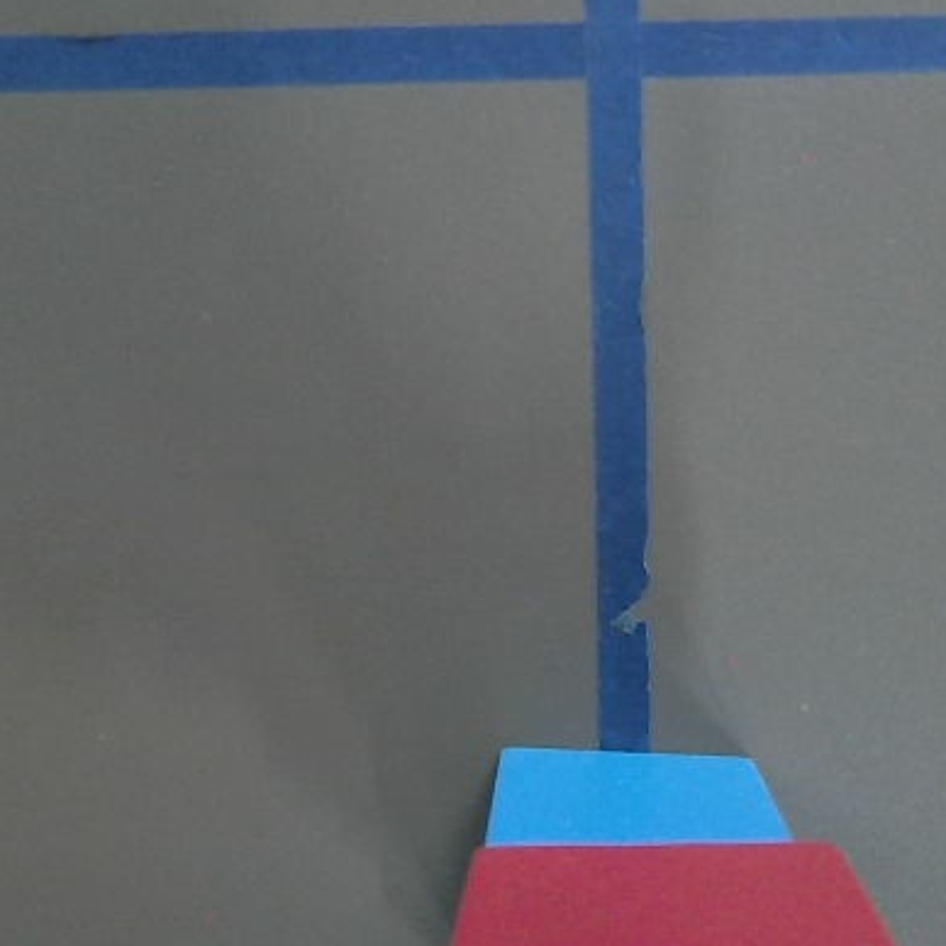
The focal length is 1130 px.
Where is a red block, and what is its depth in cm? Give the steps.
Location: (681, 939)
Opposite edges: (454, 935), (888, 935)
Size in the image = 888 - 454 = 434 px
Actual size ≈ 5.0 cm
Distance from the camera = focal length × actual size / size in the image = 1130 × 5.0 / 434 = 13.0 cm
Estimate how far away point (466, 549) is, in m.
0.212
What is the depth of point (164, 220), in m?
0.207
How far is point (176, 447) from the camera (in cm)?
21.0
